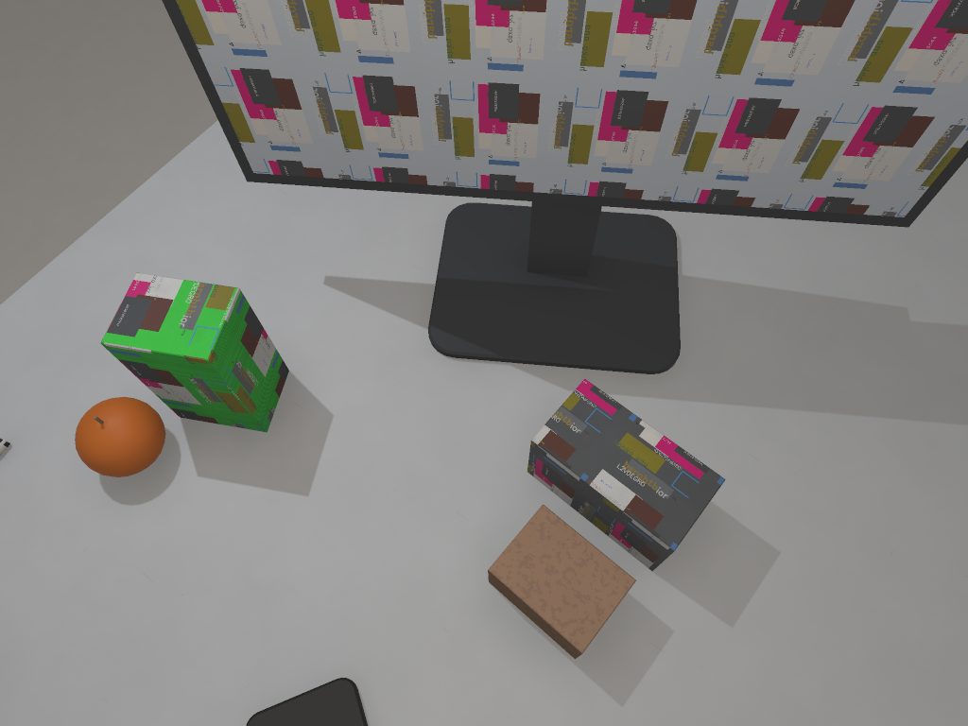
Can you see whether the surface at column 577, row 284 or the surface at column 395, row 186 is farther from the camera? The surface at column 577, row 284.
Need depth of the monitor at column 589, row 137 from the camera. Report lengths in centimeters. About 45.2 centimetres.
How far does the box at column 621, row 474 lie from the point of view of this shot (centimeters)? About 46.0 centimetres.
Tell me the distance from the viewpoint to the surface at column 326, row 109. Report lengths in centimeters. About 45.4 centimetres.
So how far is the monitor at column 589, row 137 from the box at column 621, row 474 (centimeters)? About 23.0 centimetres.
Between the surface at column 352, row 167 and the surface at column 879, row 59, which is at greater depth? The surface at column 352, row 167.
Where along the depth axis is the surface at column 486, row 512, counting from the camera (centimeters)? About 52.2 centimetres.
